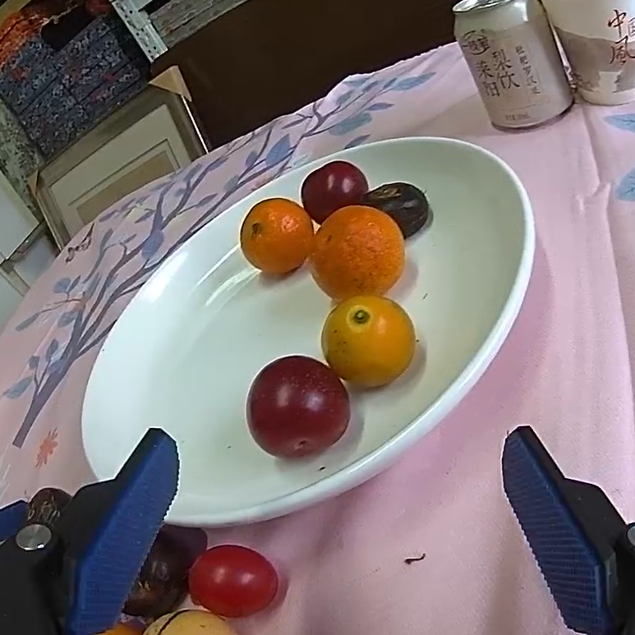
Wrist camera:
Would the paper cup mostly fit inside a crop of the image's left half?
no
If the arm carries something sideways from the paper cup to the dark fruit @ x=296, y=395, which direction does it move across the picture, left or right?
left
If a photographer sorted just the paper cup and the red tomato @ x=232, y=581 into near and far layers, would the paper cup go in the background or the foreground?
the background
Suppose the image is mirrored so that its top and bottom trade places. Is the white plate @ x=177, y=365 then on the left or right side?
left
After setting the jaws for the red tomato @ x=232, y=581 and then reaching for the paper cup, is the jaw gap too wide or too narrow?
too narrow
